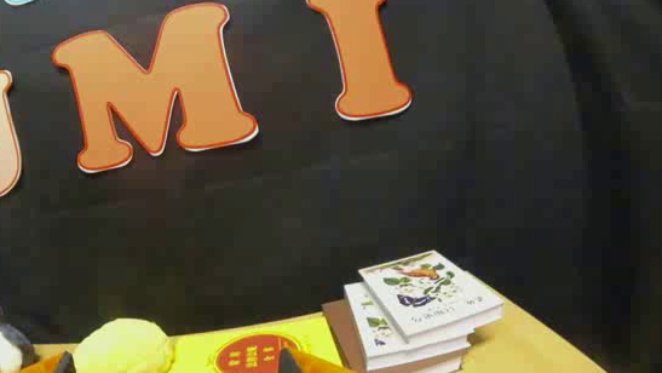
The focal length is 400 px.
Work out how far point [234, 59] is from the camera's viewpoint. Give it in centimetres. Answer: 68.9 cm.
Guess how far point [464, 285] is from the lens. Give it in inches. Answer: 22.3 in.
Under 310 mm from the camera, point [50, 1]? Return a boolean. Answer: False
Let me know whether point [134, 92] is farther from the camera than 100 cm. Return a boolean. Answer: False
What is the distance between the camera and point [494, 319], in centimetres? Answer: 50.5 cm.
